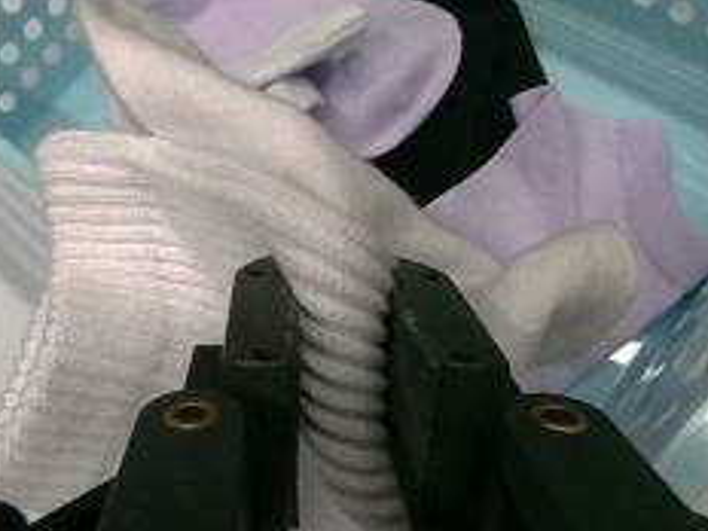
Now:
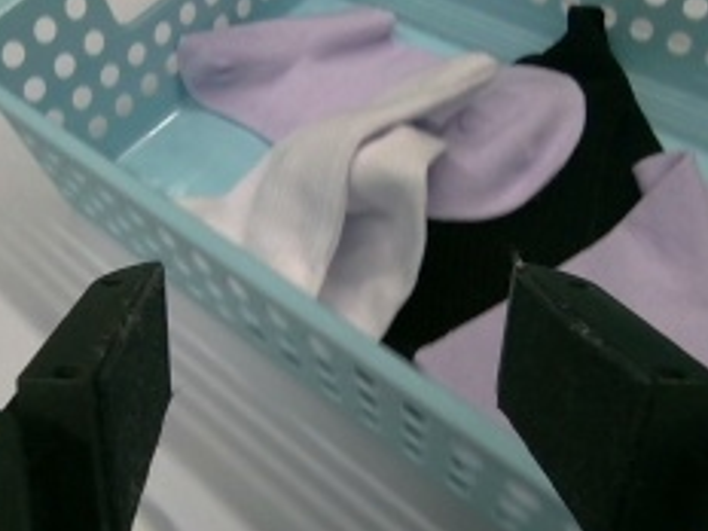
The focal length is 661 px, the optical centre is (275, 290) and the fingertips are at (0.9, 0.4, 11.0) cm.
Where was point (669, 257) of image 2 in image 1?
[534, 188]
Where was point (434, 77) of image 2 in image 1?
[311, 31]
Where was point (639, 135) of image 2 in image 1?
[518, 69]
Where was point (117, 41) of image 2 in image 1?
out of view
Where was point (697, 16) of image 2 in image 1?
out of view
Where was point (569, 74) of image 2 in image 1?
[450, 12]
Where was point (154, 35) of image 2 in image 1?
out of view
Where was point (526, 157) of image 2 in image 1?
[401, 100]
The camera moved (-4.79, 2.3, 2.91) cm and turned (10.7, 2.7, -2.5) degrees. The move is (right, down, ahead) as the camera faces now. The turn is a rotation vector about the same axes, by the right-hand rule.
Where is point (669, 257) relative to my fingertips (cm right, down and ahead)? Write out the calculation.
Match in image 1: (534, 188)
Lens distortion: small
Without the rotation = (534, 188) rotated by (-10.7, -2.7, 2.5) degrees = (498, 323)
Parallax in x = 498 - 669 = -171 px
Pixels from centre = 498 - 275 = 223 px
Depth = (focal length * move right - pixels from centre * move ahead) / parallax = (661 * (-4.79) - 223 * 2.91) / (-171) = (-3166.19 - 648.93) / (-171) = -3815.12 / (-171) = 22.3 cm
Right of the camera = (x - centre x) * depth / focal length = (669 - 275) * 22.3 / 661 = 13.3 cm
Down from the camera = (y - centre y) * depth / focal length = (257 - 290) * 22.3 / 661 = -1.1 cm
From the fingertips = (right, down, depth) - fingertips = (13.3, -1.1, 22.3) - (0.9, 0.4, 11.0) = (12.4, -1.5, 11.3) cm
Is that point where the fingertips would close? no
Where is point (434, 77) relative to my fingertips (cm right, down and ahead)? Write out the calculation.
Match in image 1: (311, 31)
Lens distortion: small
Without the rotation = (311, 31) rotated by (-10.7, -2.7, 2.5) degrees = (287, 166)
Parallax in x = 287 - 434 = -147 px
Pixels from centre = 287 - 275 = 12 px
Depth = (focal length * move right - pixels from centre * move ahead) / parallax = (661 * (-4.79) - 12 * 2.91) / (-147) = (-3166.19 - 34.92) / (-147) = -3201.11 / (-147) = 21.8 cm
Right of the camera = (x - centre x) * depth / focal length = (434 - 275) * 21.8 / 661 = 5.2 cm
Down from the camera = (y - centre y) * depth / focal length = (77 - 290) * 21.8 / 661 = -7.0 cm
From the fingertips = (right, down, depth) - fingertips = (5.2, -7.0, 21.8) - (0.9, 0.4, 11.0) = (4.3, -7.4, 10.8) cm
Is that point where the fingertips would close? no
